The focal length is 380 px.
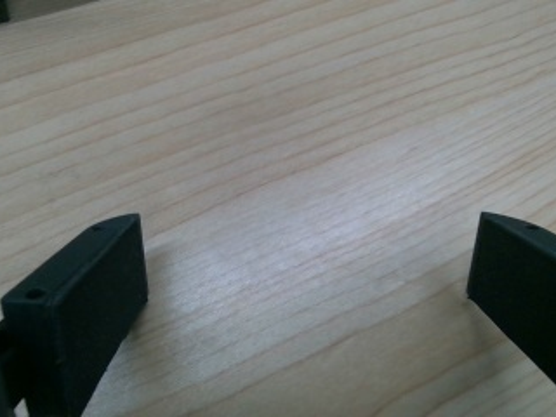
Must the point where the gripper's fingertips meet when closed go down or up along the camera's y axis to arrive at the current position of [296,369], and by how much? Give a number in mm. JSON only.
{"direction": "down", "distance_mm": 34}

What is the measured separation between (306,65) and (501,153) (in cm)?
7.3

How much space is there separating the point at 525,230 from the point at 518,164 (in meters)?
0.058

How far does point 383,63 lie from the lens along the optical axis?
139 millimetres

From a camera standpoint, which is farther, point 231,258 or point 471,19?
point 471,19

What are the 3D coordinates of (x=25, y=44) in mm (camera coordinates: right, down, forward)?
(-93, -61, 135)

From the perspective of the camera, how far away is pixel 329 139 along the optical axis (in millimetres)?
125

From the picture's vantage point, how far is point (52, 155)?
118mm

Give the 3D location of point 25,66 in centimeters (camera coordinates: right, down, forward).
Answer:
(-9.0, -5.1, 13.1)

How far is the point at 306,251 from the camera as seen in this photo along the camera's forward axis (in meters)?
0.110

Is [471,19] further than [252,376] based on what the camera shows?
Yes

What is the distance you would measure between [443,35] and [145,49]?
114mm

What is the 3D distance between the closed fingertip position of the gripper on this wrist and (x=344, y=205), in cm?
1.7

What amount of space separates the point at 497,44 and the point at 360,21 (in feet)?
0.174

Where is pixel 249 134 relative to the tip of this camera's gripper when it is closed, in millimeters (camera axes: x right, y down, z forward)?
(-16, -32, 11)

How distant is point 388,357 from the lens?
0.327 feet

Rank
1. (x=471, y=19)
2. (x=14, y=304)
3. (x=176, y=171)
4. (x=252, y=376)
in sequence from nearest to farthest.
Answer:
(x=14, y=304), (x=252, y=376), (x=176, y=171), (x=471, y=19)

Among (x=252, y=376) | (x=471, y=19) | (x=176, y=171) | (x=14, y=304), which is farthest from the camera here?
(x=471, y=19)

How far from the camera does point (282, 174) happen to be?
119 mm

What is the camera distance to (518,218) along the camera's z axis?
11.7 centimetres

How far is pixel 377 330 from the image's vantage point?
0.102 m

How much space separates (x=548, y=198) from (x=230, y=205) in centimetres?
9.9

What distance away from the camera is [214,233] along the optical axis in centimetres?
11.1

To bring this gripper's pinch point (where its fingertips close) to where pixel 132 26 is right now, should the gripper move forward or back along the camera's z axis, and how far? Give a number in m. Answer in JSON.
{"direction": "forward", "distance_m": 0.027}

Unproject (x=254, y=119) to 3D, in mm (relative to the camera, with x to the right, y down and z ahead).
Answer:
(-8, -30, 127)

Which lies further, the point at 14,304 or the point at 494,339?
the point at 494,339
